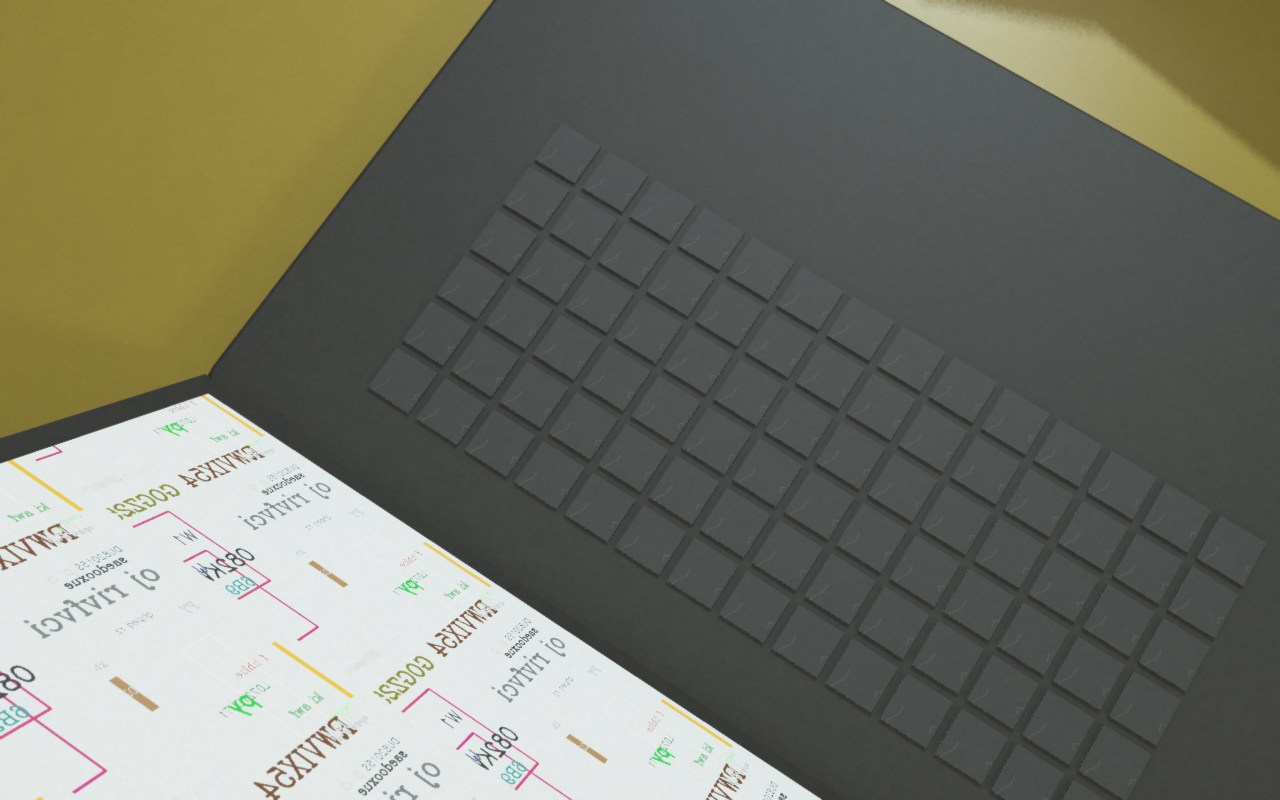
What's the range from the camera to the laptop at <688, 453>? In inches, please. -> 18.2
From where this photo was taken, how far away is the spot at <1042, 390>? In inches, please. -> 18.4
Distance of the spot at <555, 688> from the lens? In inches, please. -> 16.1
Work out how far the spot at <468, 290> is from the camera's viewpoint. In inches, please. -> 18.8
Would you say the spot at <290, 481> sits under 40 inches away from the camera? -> yep
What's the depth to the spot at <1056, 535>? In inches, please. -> 17.9
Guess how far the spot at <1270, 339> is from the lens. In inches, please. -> 18.6
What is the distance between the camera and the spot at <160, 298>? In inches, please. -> 19.3
